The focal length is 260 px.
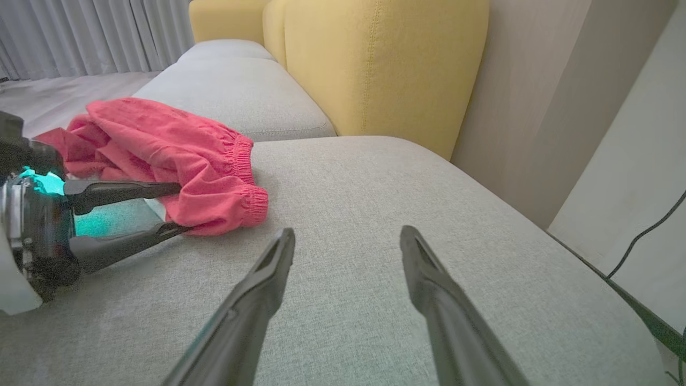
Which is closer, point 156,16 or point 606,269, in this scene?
point 606,269

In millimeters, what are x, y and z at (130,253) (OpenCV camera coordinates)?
(-161, 30, 196)

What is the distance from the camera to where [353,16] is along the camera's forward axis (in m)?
0.551

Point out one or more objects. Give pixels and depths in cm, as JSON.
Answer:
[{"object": "garment", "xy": [161, 140], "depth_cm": 24.1}]

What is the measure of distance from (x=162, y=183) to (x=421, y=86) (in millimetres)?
550

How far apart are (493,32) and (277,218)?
0.653 meters

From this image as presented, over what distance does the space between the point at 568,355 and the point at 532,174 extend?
0.541 m

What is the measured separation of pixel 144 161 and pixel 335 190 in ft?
0.659

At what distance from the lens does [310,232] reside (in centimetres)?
25.8

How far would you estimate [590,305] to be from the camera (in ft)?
0.736

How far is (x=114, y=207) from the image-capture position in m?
0.262

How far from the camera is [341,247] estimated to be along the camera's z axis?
0.247m

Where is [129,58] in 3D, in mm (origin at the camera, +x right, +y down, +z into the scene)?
(-2329, -1693, 2767)

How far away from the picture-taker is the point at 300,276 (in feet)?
0.716

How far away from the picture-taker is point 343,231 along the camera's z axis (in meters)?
0.263

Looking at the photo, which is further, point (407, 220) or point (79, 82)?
point (79, 82)

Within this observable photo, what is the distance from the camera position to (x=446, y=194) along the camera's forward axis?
34.4 cm

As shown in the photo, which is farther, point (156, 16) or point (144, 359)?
point (156, 16)
